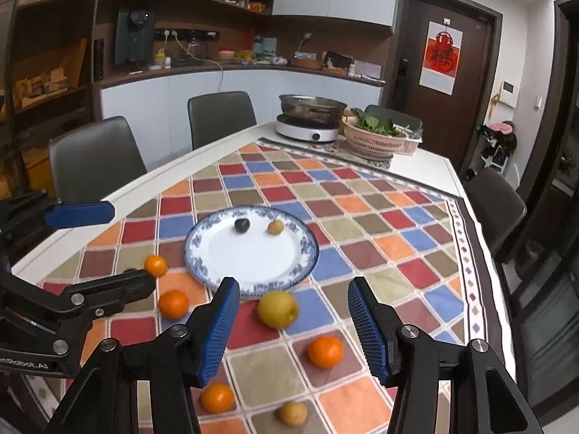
**Jaw opening for the yellow fruit at pixel 277,309? Reply in plain English.**
My estimate is 49 millimeters.

**the depth at the long bench at pixel 207,153? Reply in plain English.**
That's 731 millimeters.

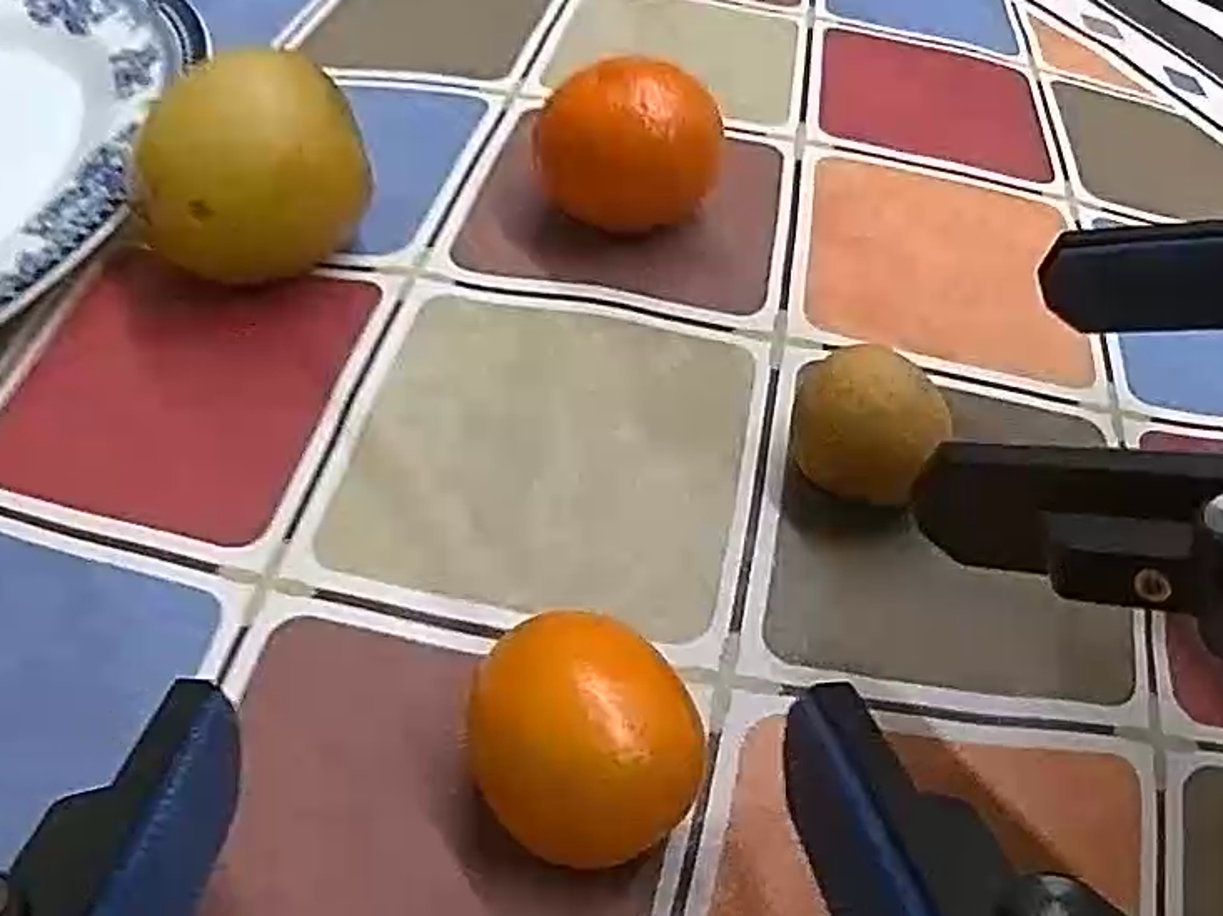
**Jaw opening for the orange at pixel 586,739? Reply in plain English.**
My estimate is 30 millimeters.

**the depth at the orange at pixel 586,739? Reply in plain English.**
That's 120 millimeters.

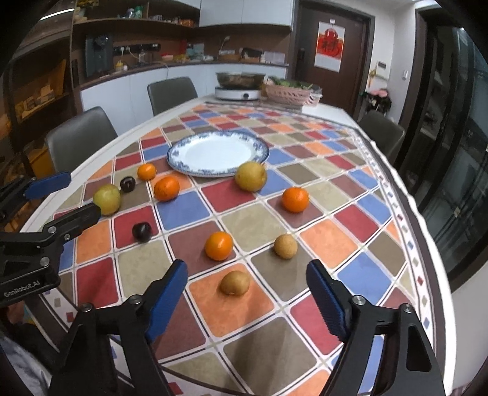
**the depth at the brown kiwi at pixel 235,282? Reply in plain English.**
That's 169 millimeters.

